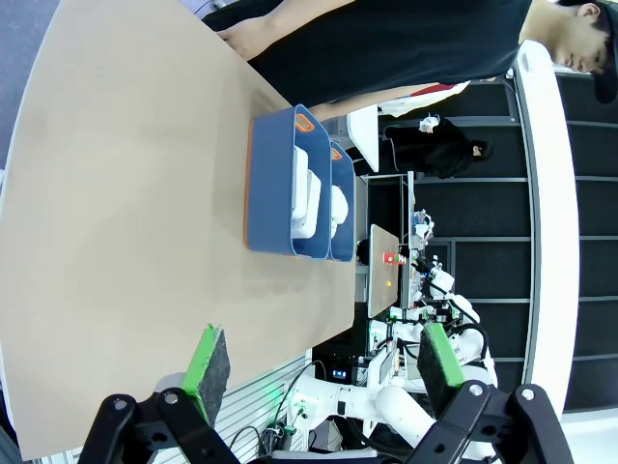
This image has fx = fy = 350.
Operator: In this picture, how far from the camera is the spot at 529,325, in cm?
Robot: about 368.5 cm
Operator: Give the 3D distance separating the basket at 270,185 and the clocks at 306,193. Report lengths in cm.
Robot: about 8.5 cm
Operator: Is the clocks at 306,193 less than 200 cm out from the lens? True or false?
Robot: true
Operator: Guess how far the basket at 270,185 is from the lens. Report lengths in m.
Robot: about 0.586 m
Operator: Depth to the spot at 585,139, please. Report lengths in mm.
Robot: about 3418 mm
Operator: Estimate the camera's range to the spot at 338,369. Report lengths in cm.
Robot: about 246.8 cm
